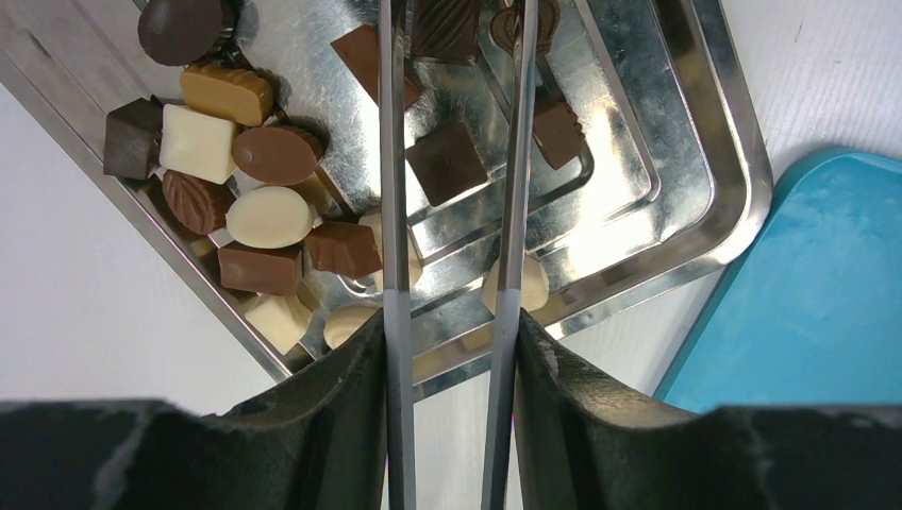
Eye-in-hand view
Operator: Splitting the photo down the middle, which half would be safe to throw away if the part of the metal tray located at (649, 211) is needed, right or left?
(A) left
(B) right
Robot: (A)
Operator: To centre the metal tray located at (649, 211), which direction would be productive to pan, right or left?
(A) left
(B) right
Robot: (B)
